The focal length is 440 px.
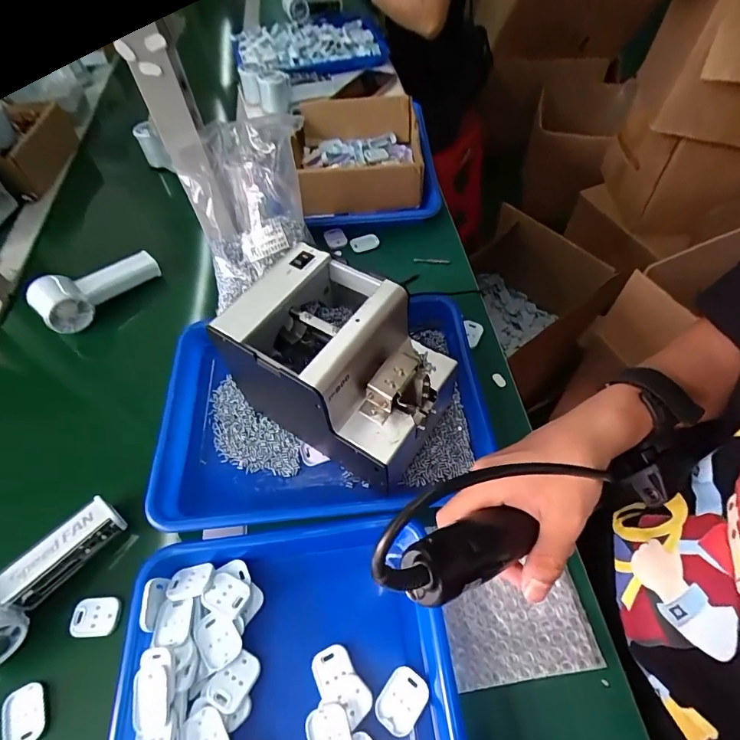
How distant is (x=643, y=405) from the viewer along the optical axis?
0.32 metres

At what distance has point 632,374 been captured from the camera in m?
0.33

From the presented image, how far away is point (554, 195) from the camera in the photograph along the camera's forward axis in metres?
1.81

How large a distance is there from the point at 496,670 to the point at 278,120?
0.54m

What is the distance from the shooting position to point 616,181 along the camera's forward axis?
139.6 cm

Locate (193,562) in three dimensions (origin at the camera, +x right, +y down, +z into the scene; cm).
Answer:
(-15.6, 17.0, 38.3)

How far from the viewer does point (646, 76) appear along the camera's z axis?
1262 millimetres

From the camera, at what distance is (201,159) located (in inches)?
17.63

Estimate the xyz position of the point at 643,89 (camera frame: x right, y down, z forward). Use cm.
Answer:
(80.1, -82.1, 127.3)

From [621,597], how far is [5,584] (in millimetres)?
509

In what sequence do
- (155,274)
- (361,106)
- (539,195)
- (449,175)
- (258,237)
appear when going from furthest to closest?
(539,195) > (449,175) > (361,106) > (155,274) > (258,237)

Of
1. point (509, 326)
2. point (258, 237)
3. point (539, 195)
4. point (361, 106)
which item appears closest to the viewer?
point (258, 237)

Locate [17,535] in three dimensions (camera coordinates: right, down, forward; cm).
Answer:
(-77.1, 36.2, 95.1)

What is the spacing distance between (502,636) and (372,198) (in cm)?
55.7

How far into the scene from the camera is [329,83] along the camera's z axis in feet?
2.79

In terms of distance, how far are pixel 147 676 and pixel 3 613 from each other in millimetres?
133

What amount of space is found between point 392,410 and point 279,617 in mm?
199

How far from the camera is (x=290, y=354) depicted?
1.458 ft

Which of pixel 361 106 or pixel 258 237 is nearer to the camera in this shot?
pixel 258 237

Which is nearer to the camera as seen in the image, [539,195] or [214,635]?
[214,635]

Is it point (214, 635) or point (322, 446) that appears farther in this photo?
point (322, 446)

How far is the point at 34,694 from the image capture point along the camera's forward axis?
0.35 meters

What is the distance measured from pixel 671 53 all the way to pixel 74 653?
5.704 feet
